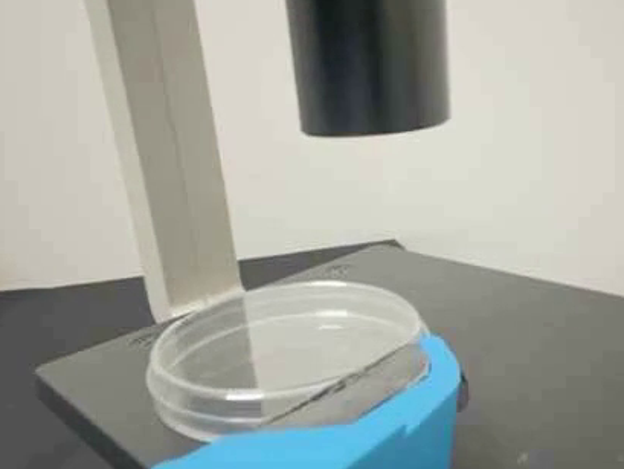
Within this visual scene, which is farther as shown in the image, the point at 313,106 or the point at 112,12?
the point at 112,12

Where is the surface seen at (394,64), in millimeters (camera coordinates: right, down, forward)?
(21, -44, 175)

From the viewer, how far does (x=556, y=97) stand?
1.219ft

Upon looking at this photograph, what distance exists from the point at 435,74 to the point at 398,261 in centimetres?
11.2

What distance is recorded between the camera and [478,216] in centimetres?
44.4

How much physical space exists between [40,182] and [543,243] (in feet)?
1.974

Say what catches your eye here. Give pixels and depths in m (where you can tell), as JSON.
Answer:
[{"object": "dark objective tube", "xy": [362, 19], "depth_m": 0.173}, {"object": "clear petri dish", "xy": [279, 355]}, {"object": "black microscope stage", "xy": [557, 385], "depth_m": 0.173}]

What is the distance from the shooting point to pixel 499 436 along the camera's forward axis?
15.4cm

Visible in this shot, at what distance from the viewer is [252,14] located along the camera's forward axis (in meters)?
0.574

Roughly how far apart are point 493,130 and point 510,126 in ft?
0.046

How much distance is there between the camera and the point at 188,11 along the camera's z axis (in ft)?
0.915

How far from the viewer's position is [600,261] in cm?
36.7

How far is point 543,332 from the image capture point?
0.202 meters

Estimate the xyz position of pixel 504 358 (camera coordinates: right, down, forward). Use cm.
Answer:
(5.6, 3.6, 18.9)

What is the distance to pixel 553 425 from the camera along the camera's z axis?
0.156m

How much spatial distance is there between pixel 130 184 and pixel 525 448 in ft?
0.635

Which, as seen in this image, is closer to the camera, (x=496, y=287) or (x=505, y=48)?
(x=496, y=287)
